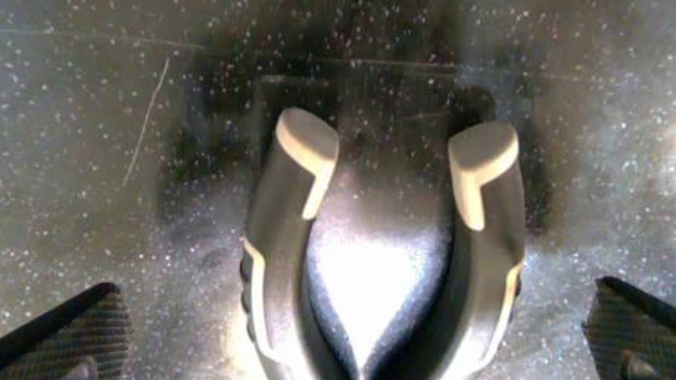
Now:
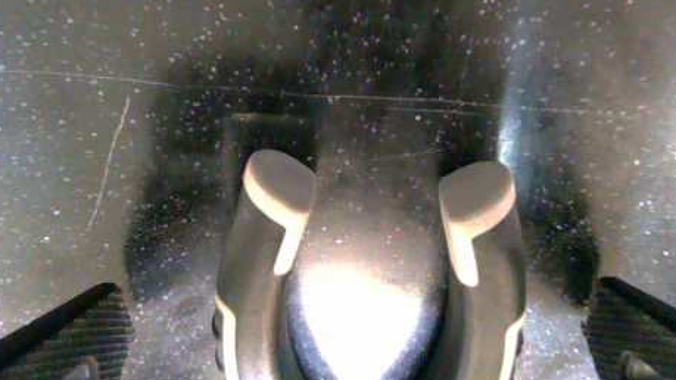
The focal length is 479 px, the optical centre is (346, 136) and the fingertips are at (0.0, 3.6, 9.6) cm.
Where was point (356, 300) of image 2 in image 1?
[368, 253]
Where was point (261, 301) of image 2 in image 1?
[289, 244]
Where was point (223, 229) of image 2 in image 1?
[249, 184]
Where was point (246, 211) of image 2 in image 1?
[279, 160]
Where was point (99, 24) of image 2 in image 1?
out of view
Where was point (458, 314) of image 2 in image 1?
[463, 261]
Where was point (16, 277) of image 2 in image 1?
[53, 230]
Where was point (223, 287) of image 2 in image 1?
[253, 233]
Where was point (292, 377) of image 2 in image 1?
[308, 325]
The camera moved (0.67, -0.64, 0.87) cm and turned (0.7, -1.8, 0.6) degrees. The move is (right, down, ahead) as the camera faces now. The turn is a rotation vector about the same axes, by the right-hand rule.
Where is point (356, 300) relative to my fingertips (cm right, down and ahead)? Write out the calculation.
Match in image 1: (368, 253)
Lens distortion: small
With the camera's turn undone = (368, 253) rotated by (-0.7, 1.8, -0.6) degrees = (384, 259)
Shift in y = 259 - 300 = -41 px
Pixels from centre = 259 - 136 = 123 px
Depth = (focal length * move down - pixels from centre * move ahead) / shift = (479 * (-0.64) - 123 * 0.87) / (-41) = (-306.56 - 107.01) / (-41) = -413.57 / (-41) = 10.1 cm
Right of the camera = (x - centre x) * depth / focal length = (356 - 346) * 10.1 / 479 = 0.2 cm
Down from the camera = (y - centre y) * depth / focal length = (300 - 136) * 10.1 / 479 = 3.5 cm
From the fingertips = (right, down, depth) - fingertips = (0.2, 3.5, 10.1) - (0.0, 3.6, 9.6) = (0.2, -0.1, 0.5) cm
Would the fingertips close on that exact spot? yes
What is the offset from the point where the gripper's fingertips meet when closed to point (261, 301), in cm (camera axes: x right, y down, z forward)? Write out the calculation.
Match in image 1: (289, 244)
Lens distortion: small
With the camera's turn undone = (289, 244) rotated by (-0.7, 1.8, -0.6) degrees = (305, 250)
Shift in y = 250 - 301 = -51 px
Pixels from centre = 250 - 136 = 114 px
Depth = (focal length * move down - pixels from centre * move ahead) / shift = (479 * (-0.64) - 114 * 0.87) / (-51) = (-306.56 - 99.18) / (-51) = -405.74 / (-51) = 8.0 cm
Right of the camera = (x - centre x) * depth / focal length = (261 - 346) * 8.0 / 479 = -1.4 cm
Down from the camera = (y - centre y) * depth / focal length = (301 - 136) * 8.0 / 479 = 2.8 cm
From the fingertips = (right, down, depth) - fingertips = (-1.4, 2.8, 8.0) - (0.0, 3.6, 9.6) = (-1.4, -0.8, -1.6) cm
Would the fingertips close on that exact spot? maybe
